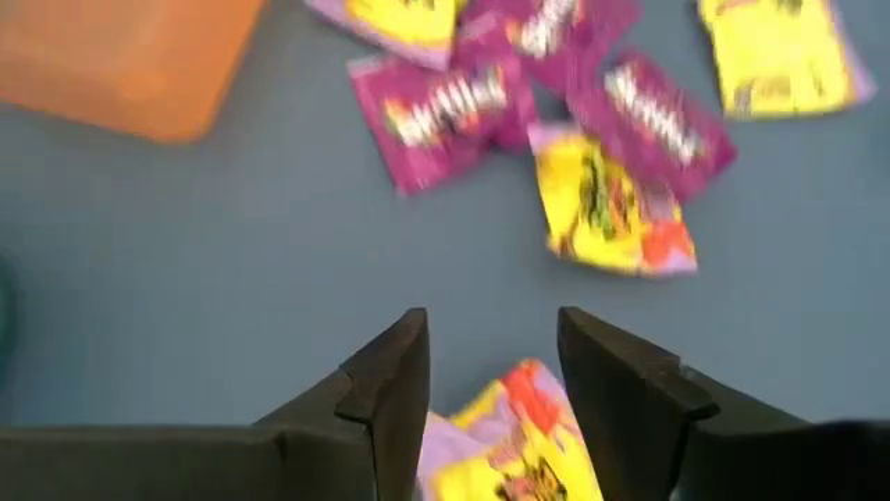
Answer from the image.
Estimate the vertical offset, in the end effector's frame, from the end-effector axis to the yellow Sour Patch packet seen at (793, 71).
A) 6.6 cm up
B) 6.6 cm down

A)

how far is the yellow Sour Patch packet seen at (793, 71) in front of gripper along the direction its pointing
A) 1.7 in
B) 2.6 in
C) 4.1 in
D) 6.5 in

D)

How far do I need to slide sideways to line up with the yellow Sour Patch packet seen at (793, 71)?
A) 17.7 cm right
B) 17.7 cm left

A)

